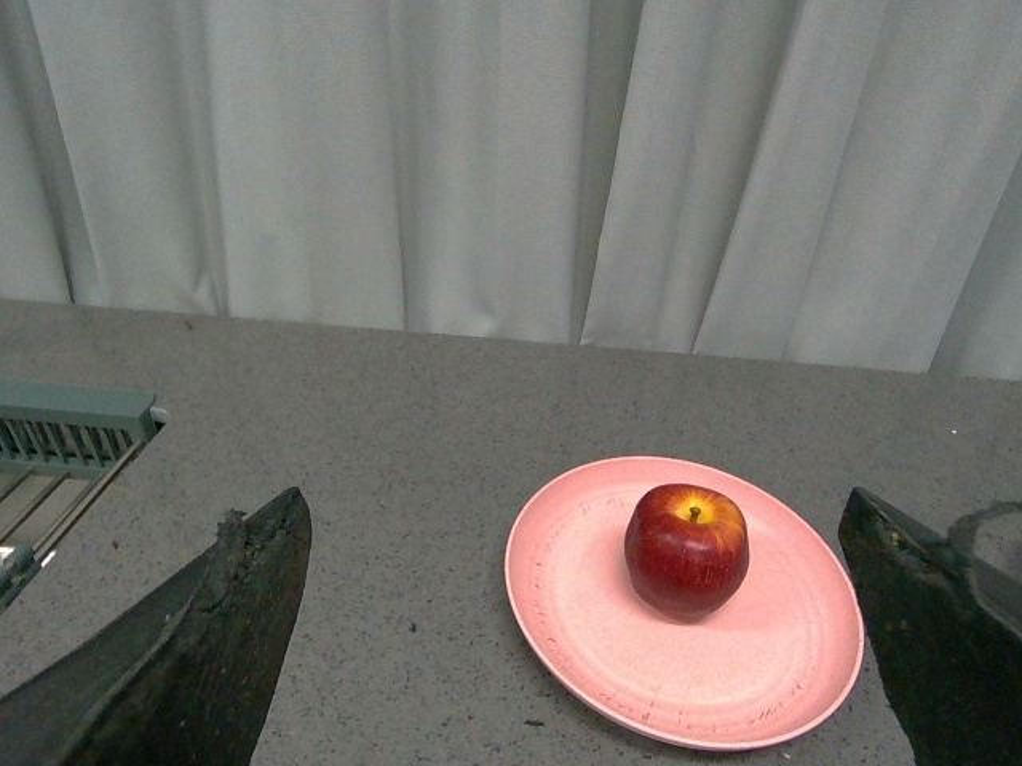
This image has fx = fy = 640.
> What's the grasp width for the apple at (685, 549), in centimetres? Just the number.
7.3
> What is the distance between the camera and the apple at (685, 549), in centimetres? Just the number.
37.4
